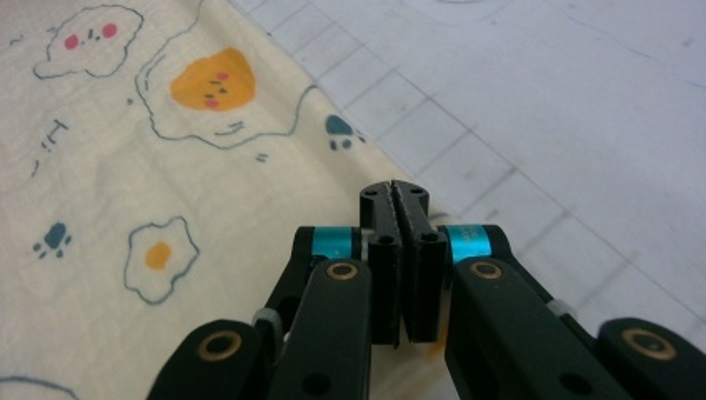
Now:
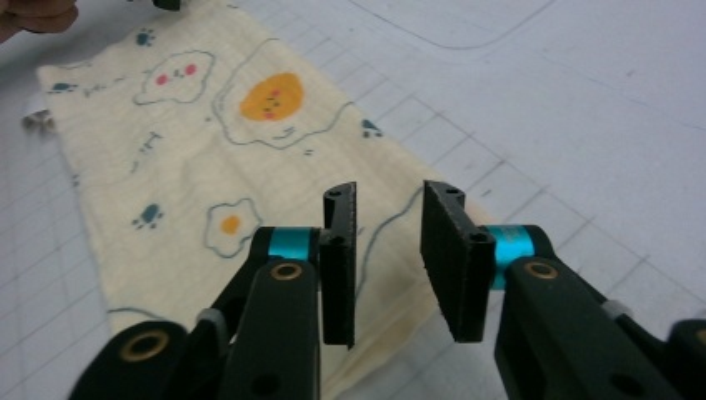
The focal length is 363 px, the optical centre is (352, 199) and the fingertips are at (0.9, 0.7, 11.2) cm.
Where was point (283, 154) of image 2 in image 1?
[228, 156]
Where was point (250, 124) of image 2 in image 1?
[185, 112]
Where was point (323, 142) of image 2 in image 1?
[281, 145]
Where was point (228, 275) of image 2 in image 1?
[155, 331]
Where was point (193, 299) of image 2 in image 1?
[111, 362]
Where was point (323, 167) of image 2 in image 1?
[281, 178]
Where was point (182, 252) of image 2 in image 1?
[96, 293]
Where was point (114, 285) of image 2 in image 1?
[6, 342]
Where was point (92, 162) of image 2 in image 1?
out of view
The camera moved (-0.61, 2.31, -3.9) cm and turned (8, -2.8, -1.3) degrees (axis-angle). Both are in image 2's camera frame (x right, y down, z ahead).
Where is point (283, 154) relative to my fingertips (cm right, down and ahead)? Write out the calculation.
Same point in image 1: (228, 156)
Lens distortion: small
Without the rotation = (228, 156) rotated by (-8, 2.8, 1.3) degrees = (249, 205)
Shift in y = 205 − 154 = 51 px
Pixels from centre = 205 − 199 = 6 px
Depth = (focal length × move down − pixels from centre × move ahead) ÷ shift = (363 × 2.31 − 6 × (-3.9)) ÷ 51 = (838.53 − (-23.4)) ÷ 51 = 861.93 ÷ 51 = 16.9 cm
Right of the camera = (x − centre x) × depth ÷ focal length = (283 − 352) × 16.9 ÷ 363 = -3.2 cm
Down from the camera = (y − centre y) × depth ÷ focal length = (154 − 199) × 16.9 ÷ 363 = -2.1 cm
Offset = (right, down, depth) − fingertips = (-3.2, -2.1, 16.9) − (0.9, 0.7, 11.2) = (-4.1, -2.8, 5.7) cm
If I closed now, would that point be between the fingertips? no
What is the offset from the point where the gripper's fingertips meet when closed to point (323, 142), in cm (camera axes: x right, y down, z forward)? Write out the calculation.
Same point in image 1: (281, 145)
Lens distortion: small
Without the rotation = (281, 145) rotated by (-8, 2.8, 1.3) degrees = (301, 195)
Shift in y = 195 − 142 = 53 px
Pixels from centre = 195 − 199 = -4 px
Depth = (focal length × move down − pixels from centre × move ahead) ÷ shift = (363 × 2.31 − (-4) × (-3.9)) ÷ 53 = (838.53 − 15.6) ÷ 53 = 822.93 ÷ 53 = 15.5 cm
Right of the camera = (x − centre x) × depth ÷ focal length = (323 − 352) × 15.5 ÷ 363 = -1.2 cm
Down from the camera = (y − centre y) × depth ÷ focal length = (142 − 199) × 15.5 ÷ 363 = -2.4 cm
Offset = (right, down, depth) − fingertips = (-1.2, -2.4, 15.5) − (0.9, 0.7, 11.2) = (-2.1, -3.1, 4.3) cm
If I closed now, would that point be between the fingertips? no
